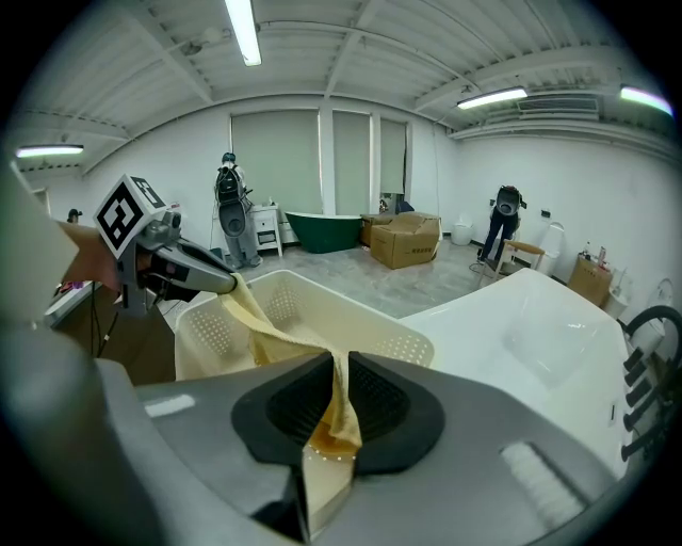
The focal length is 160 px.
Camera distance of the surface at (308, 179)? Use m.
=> 2.808 m
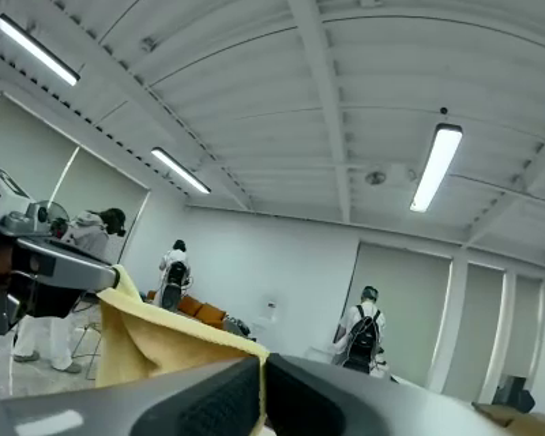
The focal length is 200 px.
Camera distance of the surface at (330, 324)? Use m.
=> 2.935 m
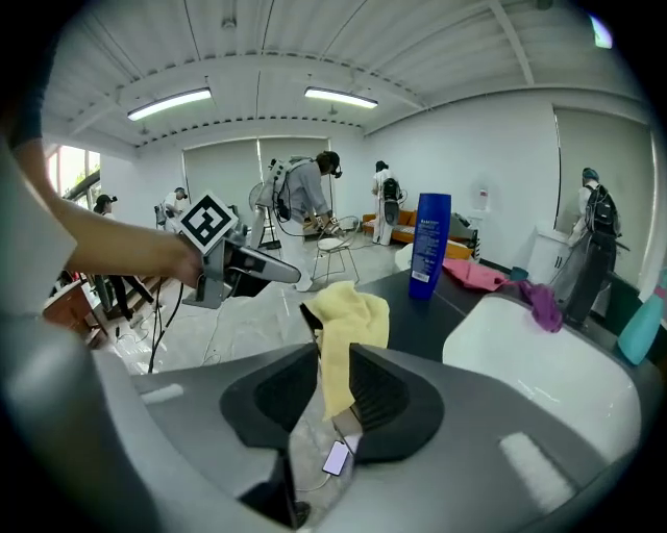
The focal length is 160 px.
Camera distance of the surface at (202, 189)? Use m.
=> 2.837 m
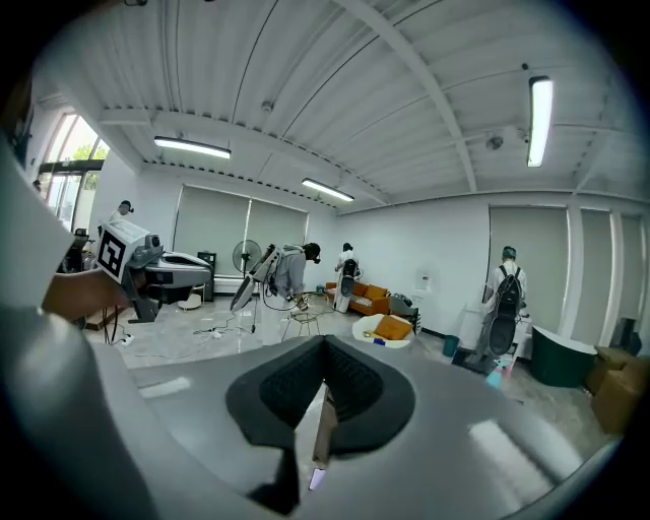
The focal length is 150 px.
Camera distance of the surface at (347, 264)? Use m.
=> 3.407 m
